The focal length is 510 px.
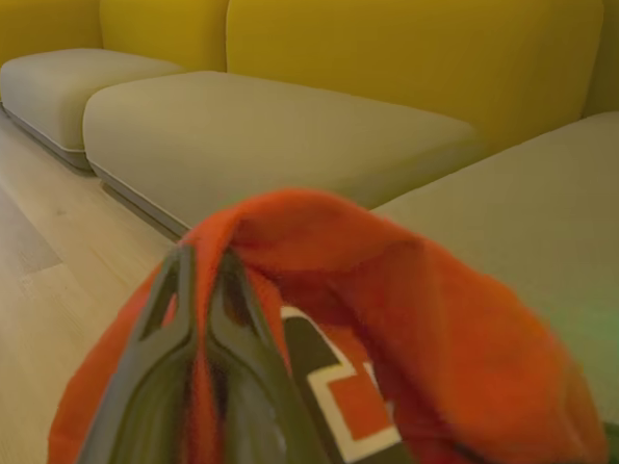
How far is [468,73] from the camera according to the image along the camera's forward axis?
49.15 inches

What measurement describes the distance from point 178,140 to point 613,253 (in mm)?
895

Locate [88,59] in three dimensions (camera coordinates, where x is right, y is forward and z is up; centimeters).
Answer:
(-94.7, 203.0, 74.6)

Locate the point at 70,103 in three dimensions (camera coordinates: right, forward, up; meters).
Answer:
(-0.857, 1.689, 0.463)

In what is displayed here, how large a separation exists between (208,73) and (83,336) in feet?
3.26

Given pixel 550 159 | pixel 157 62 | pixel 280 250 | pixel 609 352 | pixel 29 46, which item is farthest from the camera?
pixel 29 46

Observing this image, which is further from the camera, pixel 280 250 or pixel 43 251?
pixel 43 251

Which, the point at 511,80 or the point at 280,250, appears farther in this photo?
the point at 511,80

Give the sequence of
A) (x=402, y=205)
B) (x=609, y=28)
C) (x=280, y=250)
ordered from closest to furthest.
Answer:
(x=280, y=250) → (x=402, y=205) → (x=609, y=28)

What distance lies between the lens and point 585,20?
1.22 meters

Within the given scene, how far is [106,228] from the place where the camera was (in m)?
1.45

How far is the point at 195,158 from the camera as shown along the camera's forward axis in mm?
1147

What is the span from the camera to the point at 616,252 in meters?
0.63

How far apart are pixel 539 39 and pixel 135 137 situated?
997mm

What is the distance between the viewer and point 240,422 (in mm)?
70

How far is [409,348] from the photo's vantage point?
0.12 m

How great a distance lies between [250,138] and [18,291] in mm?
680

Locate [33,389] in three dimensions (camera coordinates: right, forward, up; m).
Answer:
(-0.507, 0.882, -0.295)

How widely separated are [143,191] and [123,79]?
1.931ft

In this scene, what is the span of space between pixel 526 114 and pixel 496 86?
9.3cm

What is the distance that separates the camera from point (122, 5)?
2376mm

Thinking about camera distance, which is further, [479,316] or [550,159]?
[550,159]

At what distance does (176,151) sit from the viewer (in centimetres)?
119.8
